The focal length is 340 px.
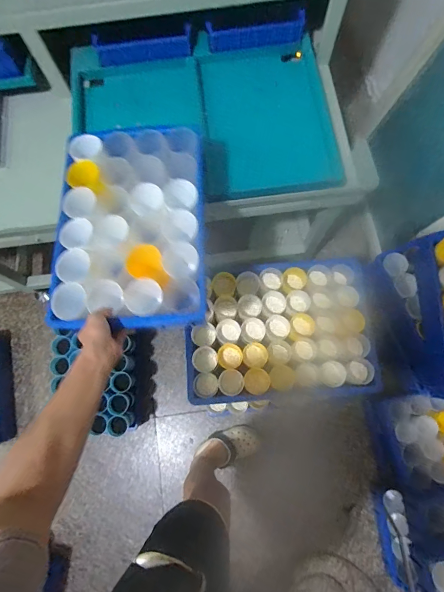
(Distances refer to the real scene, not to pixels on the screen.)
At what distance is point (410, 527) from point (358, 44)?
2076mm

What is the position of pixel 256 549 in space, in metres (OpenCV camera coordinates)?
(0.123, 0.908, 1.224)

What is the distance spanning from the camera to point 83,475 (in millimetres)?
1212

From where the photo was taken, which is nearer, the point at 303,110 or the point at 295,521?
the point at 303,110

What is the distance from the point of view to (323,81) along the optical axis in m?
0.933

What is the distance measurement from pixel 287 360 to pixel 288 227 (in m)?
0.587

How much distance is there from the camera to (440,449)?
1.005 metres

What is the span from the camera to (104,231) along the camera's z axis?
621mm

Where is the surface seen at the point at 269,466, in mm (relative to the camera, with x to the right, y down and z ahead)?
(176, 630, 1265)

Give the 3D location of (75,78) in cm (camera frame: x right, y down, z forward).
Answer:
(-39.8, -59.3, 93.4)

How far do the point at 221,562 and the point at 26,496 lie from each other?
42.1cm

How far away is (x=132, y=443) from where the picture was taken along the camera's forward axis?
1.249 metres

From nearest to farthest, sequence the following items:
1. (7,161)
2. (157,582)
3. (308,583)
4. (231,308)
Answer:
1. (157,582)
2. (231,308)
3. (7,161)
4. (308,583)

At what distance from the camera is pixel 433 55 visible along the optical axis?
1096 mm

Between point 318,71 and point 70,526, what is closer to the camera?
point 318,71

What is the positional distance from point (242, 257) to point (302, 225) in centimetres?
25.4

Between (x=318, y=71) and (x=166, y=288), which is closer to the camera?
(x=166, y=288)

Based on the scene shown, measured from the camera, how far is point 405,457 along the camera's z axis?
1035mm

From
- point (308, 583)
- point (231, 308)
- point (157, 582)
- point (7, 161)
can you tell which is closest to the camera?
point (157, 582)

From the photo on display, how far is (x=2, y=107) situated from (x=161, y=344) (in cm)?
90.9

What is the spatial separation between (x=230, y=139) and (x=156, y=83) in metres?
0.283

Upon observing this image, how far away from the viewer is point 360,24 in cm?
167.6

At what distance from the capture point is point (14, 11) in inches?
33.16
